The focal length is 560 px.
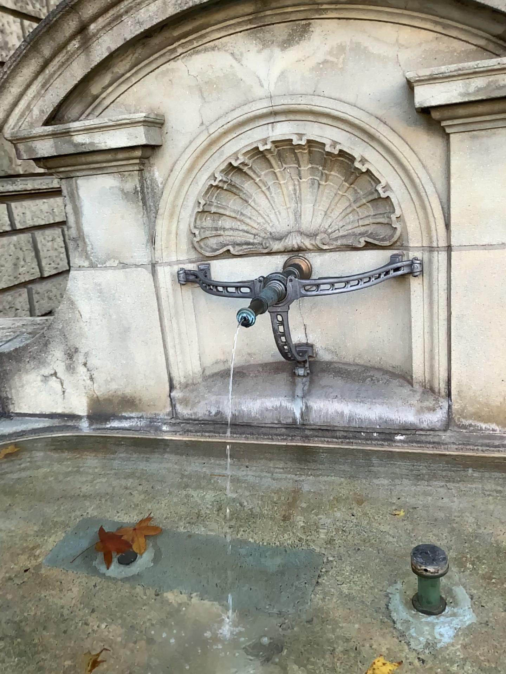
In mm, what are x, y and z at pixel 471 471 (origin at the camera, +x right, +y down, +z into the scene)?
(675, 435, 1717)

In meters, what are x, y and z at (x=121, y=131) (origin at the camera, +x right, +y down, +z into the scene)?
(-0.39, -0.58, 1.65)

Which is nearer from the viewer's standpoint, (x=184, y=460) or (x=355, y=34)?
(x=355, y=34)

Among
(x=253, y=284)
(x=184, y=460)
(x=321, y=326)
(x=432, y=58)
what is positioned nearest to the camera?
(x=432, y=58)

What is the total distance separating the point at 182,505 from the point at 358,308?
0.91m

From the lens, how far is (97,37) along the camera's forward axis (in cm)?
156

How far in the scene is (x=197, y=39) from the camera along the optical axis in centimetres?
159

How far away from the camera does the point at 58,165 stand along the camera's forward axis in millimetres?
1764

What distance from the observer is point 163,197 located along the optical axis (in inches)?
69.4

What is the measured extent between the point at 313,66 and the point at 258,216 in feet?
1.57

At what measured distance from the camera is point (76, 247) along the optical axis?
1.89 metres

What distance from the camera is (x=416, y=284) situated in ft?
5.37

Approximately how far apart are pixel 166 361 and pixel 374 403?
71cm

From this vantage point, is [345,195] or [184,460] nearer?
[345,195]

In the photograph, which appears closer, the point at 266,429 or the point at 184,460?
the point at 266,429

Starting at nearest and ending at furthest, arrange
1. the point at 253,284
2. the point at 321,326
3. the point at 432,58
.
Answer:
the point at 432,58, the point at 253,284, the point at 321,326

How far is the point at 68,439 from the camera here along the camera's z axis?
6.98ft

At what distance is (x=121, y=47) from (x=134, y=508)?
151cm

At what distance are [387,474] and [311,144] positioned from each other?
1041 mm

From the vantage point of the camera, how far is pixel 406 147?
1.52 m

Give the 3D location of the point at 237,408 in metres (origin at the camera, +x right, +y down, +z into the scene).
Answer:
(-0.05, 0.26, 1.88)

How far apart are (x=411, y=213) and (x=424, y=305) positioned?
271mm

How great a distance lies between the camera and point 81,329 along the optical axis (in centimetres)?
198
